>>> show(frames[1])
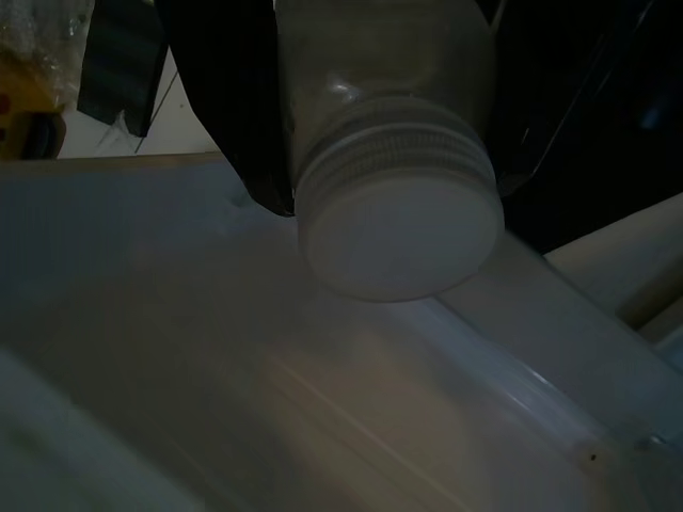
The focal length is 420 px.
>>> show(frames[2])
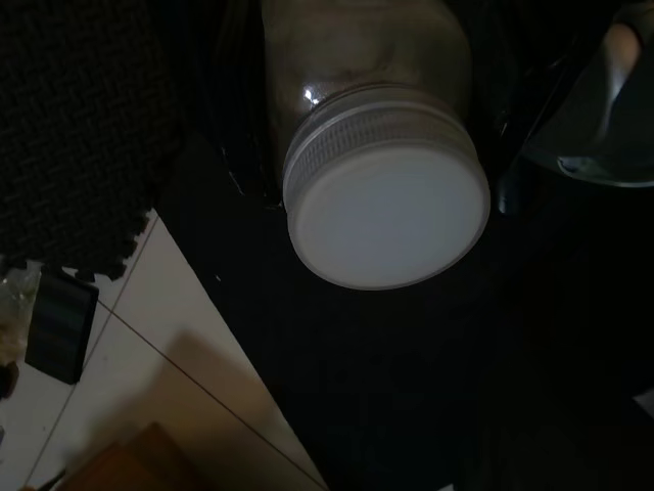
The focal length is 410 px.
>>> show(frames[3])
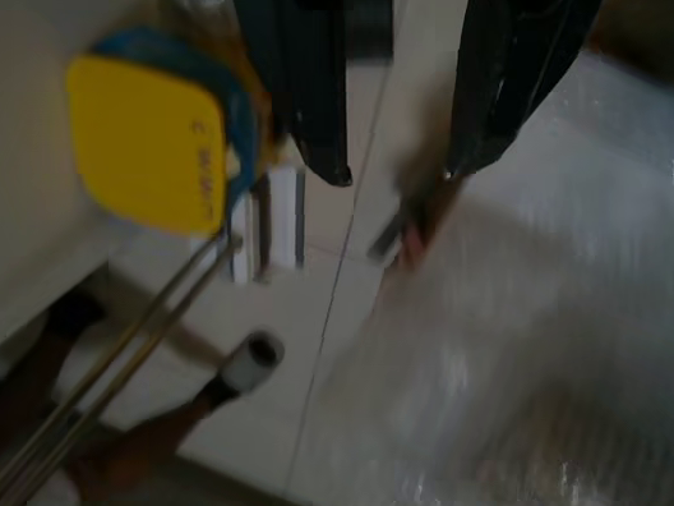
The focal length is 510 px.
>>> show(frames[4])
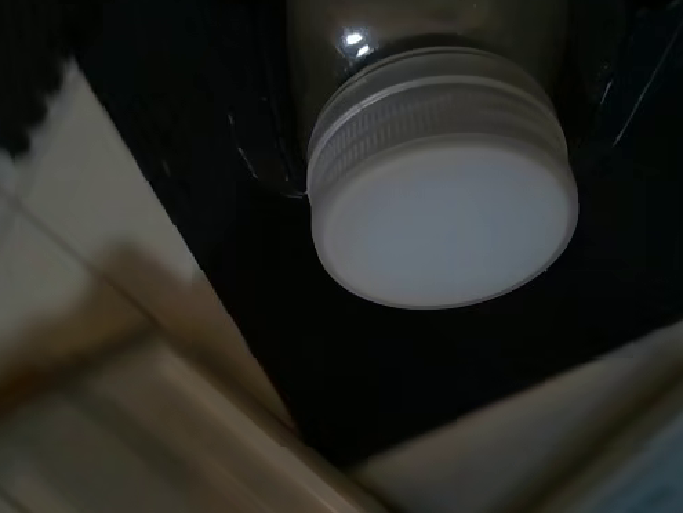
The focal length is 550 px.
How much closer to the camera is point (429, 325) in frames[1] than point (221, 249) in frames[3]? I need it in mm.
521 millimeters

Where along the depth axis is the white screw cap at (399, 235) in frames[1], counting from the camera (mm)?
about 65 millimeters

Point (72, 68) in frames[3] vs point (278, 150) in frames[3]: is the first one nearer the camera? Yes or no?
yes

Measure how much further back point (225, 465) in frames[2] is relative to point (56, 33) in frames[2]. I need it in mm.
about 190 millimeters

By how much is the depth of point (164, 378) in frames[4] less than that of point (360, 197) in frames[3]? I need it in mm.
232 millimeters

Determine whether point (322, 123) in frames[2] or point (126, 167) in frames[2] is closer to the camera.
point (322, 123) in frames[2]

